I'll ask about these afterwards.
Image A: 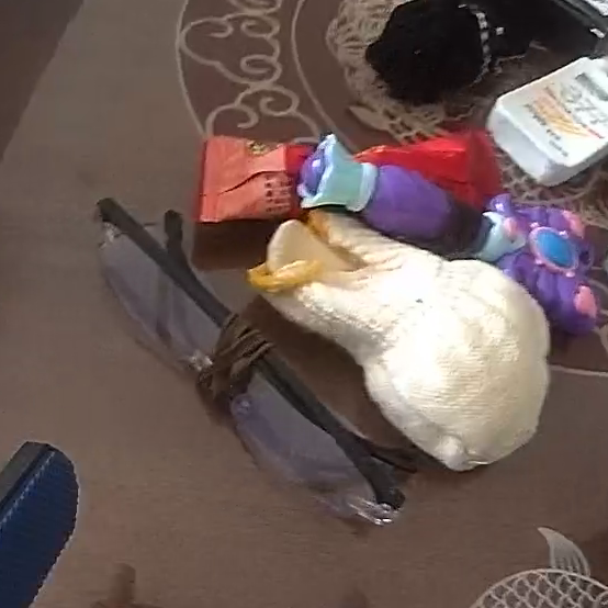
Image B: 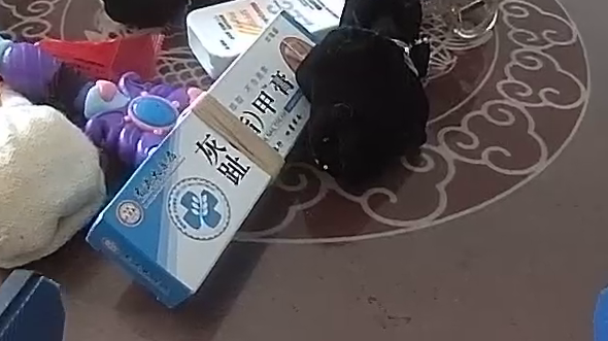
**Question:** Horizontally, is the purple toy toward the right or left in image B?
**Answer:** left

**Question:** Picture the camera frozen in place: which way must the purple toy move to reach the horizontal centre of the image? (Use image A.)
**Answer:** left

